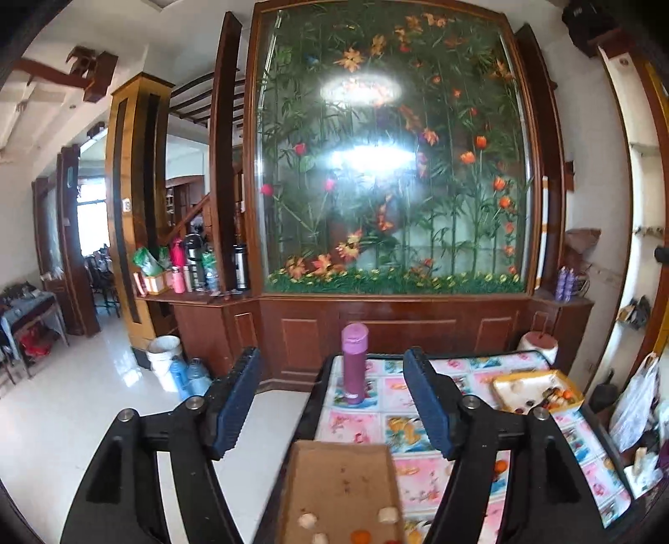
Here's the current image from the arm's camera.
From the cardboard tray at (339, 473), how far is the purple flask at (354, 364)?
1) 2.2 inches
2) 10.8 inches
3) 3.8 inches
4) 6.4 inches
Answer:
2
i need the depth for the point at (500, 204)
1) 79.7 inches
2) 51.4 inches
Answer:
2
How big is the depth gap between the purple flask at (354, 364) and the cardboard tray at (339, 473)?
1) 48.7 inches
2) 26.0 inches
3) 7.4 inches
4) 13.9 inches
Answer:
3
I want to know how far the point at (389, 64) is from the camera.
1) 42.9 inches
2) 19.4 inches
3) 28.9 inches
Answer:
1
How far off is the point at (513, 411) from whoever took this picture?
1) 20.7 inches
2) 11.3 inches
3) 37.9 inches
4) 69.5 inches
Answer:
1
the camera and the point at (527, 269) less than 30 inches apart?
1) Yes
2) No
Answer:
2
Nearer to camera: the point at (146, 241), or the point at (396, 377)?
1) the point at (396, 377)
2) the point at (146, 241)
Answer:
1
